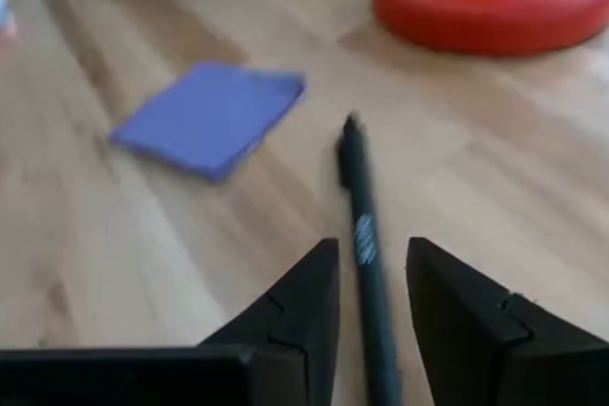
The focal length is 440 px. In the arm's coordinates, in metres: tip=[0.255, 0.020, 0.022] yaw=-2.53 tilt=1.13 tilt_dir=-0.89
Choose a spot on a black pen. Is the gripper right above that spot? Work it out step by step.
Black pen: at (364, 241)
Where the gripper would land: (390, 322)
Offset right in the picture ≈ -0.007 m
Offset up in the picture ≈ 0.029 m
Picture right, in the arm's axes = (cos(yaw), sin(yaw)) = (cos(-2.53), sin(-2.53)) = (-0.819, -0.574)
Picture up, in the arm's axes = (-sin(yaw), cos(yaw)) = (0.574, -0.819)
Move = offset right * picture right + offset up * picture up = -0.007 * (-0.819, -0.574) + 0.029 * (0.574, -0.819) = (0.022, -0.020) m
Target = tip + move = (0.255, 0.020) + (0.022, -0.020) = (0.277, 0.000) m
Length of the move = sqrt(0.022^2 + (-0.020)^2) = 0.030 m
Lined up (within 0.02 m)? 0.030 >= 0.02, so no
